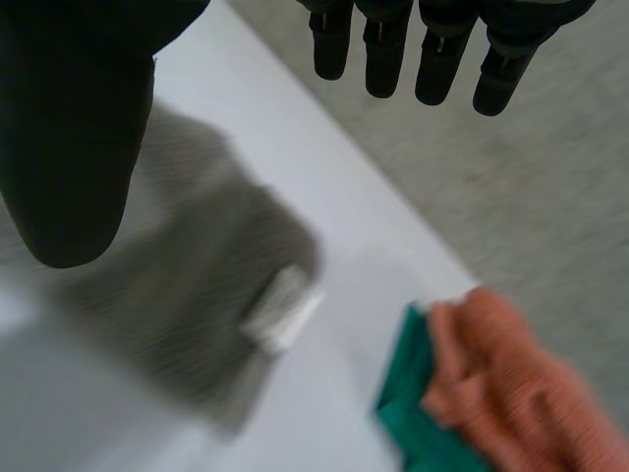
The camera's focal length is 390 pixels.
> What distance separates the spot at pixel (231, 286) from the spot at pixel (428, 401) (inches)? Digits only.
6.1
> Please give distance of the spot at pixel (533, 383) from the spot at pixel (220, 253). Report lengths in inches. Digits only.
8.6
> the camera and the teal cloth less than 6 inches apart?
No.
> At which pixel can you see a small white label, and how far away, in inches?
(283, 310), 11.8 inches
